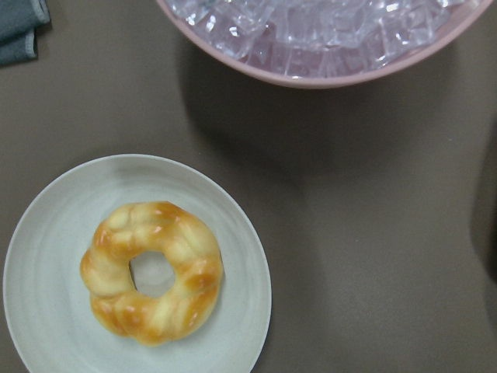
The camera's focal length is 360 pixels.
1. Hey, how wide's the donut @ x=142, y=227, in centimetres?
10.4 centimetres
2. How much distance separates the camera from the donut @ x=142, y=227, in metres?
0.267 metres
